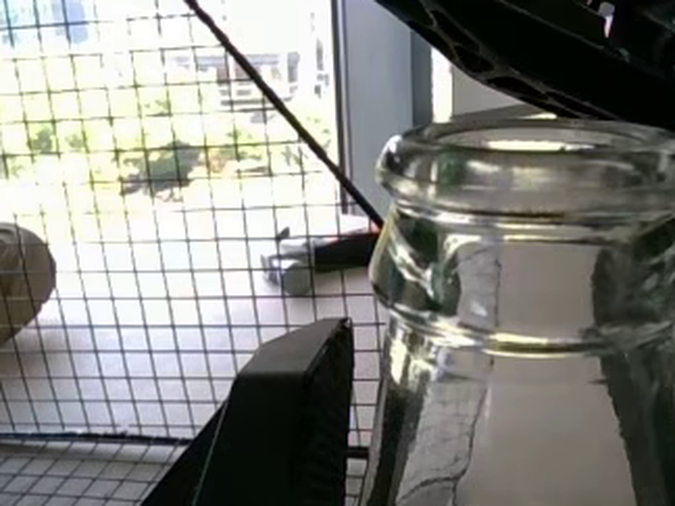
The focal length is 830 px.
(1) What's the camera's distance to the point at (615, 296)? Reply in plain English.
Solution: I'd estimate 7.3 cm.
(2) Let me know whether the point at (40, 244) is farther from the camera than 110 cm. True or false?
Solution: false
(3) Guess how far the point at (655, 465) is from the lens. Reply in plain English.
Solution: 7.3 cm from the camera.
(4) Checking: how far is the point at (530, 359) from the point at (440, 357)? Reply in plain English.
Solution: roughly 0.8 cm
